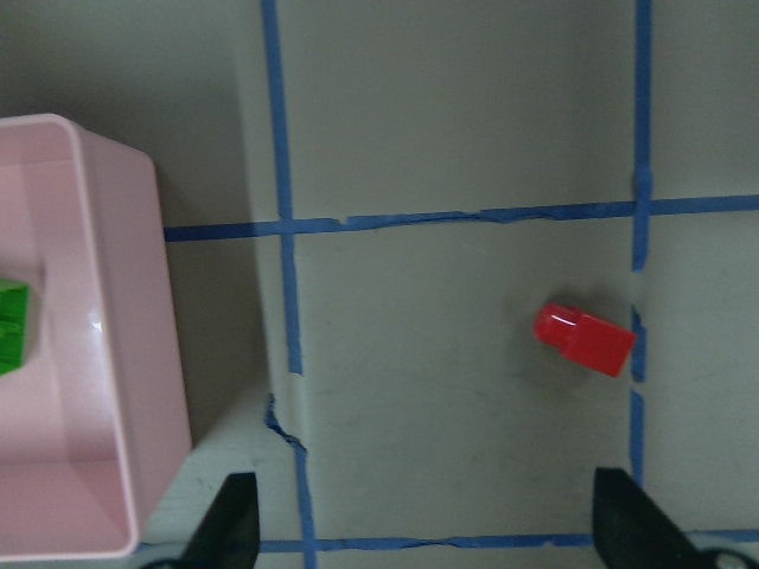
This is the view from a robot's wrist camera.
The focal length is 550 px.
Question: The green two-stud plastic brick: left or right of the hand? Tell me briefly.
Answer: The green two-stud plastic brick? left.

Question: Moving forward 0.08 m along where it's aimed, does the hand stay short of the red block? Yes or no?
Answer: yes

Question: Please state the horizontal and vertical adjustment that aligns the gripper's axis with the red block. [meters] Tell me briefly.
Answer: Just 0.115 m to the right and 0.005 m up.

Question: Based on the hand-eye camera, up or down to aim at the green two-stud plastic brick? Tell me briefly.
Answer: Go up.

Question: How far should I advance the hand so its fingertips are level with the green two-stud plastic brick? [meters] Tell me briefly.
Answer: 0.215 m.

